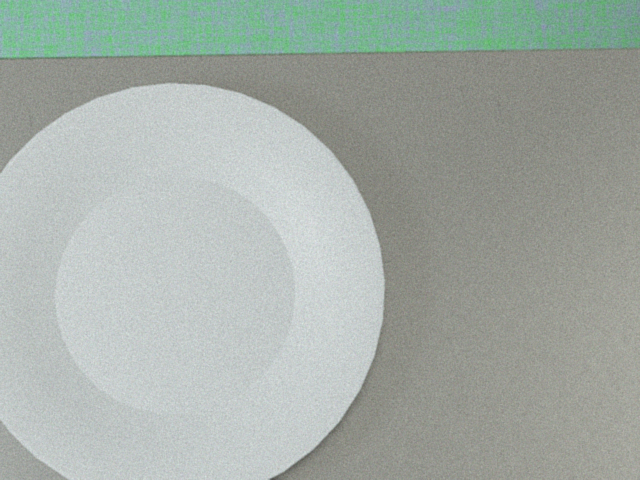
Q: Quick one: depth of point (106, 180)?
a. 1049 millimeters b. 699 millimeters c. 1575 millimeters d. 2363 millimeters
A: a
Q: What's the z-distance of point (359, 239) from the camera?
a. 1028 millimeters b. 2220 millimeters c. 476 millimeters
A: a
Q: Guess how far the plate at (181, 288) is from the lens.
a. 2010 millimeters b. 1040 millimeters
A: b
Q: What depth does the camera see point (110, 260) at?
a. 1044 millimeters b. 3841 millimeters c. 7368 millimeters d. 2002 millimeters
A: a
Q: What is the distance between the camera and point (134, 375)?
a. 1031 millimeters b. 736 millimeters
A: a
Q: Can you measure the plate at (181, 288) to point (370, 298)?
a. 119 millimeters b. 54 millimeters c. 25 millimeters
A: a
